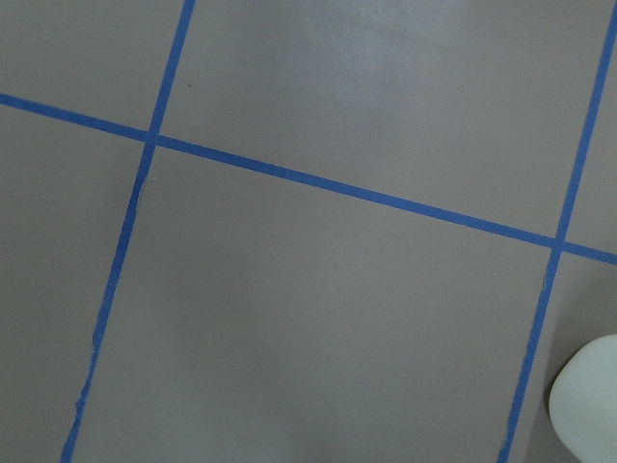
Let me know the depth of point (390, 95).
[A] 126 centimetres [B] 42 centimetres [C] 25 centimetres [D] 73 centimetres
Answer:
B
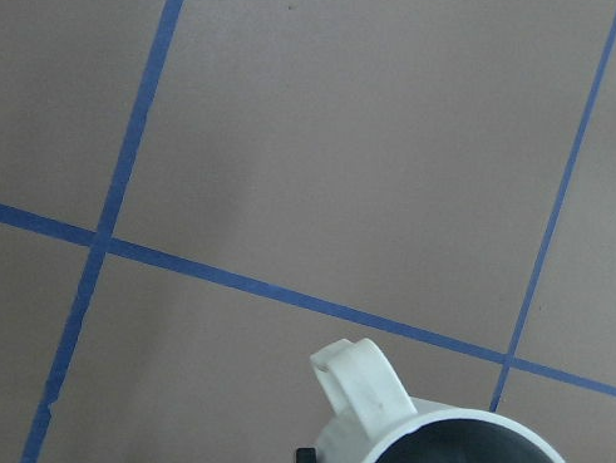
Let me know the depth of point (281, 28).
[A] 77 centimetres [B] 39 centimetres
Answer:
B
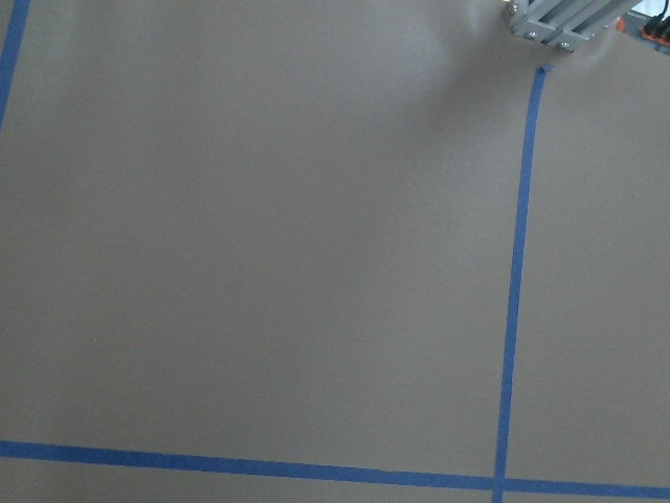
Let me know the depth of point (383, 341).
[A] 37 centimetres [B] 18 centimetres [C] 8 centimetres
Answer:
A
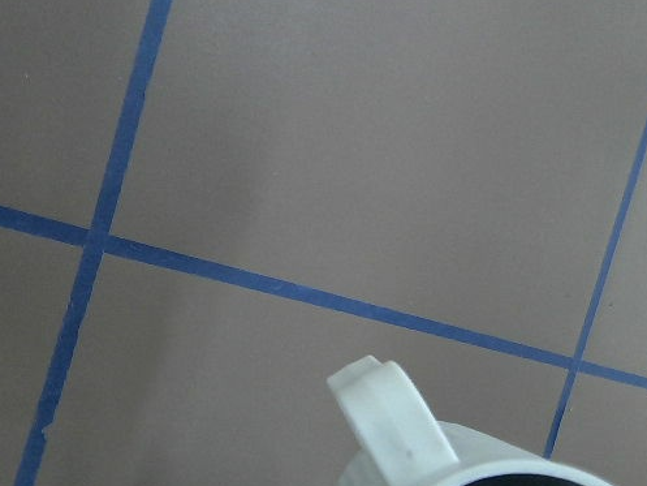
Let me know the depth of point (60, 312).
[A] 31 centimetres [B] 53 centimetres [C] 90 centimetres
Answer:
A
